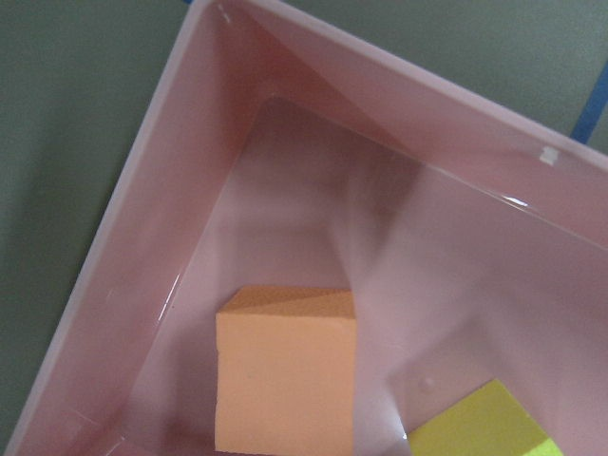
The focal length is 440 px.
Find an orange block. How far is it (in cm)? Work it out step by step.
Location: (286, 337)
Edges: (219, 370), (353, 372)
Span in the image = √((353 − 219)² + (372 − 370)²) = 134 px
Physical span ≈ 5.9 cm
Depth = focal length × physical span ÷ span in the image = 440 × 5.9 ÷ 134 = 19.4 cm
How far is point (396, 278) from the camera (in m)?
0.250
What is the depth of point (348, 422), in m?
0.194
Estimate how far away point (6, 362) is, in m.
0.268
